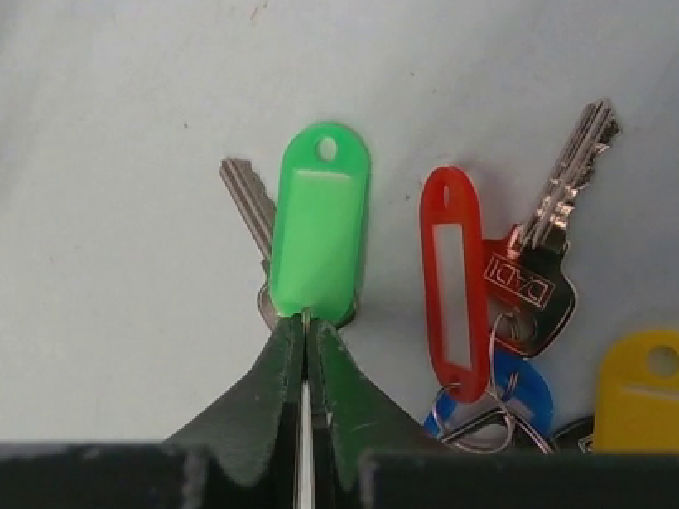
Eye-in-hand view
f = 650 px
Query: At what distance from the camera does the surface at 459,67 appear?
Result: approx. 0.140 meters
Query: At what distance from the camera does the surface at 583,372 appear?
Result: approx. 0.135 meters
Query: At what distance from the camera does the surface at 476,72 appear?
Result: approx. 0.139 meters
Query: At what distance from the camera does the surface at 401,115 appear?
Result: approx. 0.147 meters
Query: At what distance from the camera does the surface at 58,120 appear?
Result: approx. 0.195 meters
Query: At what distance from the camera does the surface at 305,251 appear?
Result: approx. 0.153 meters
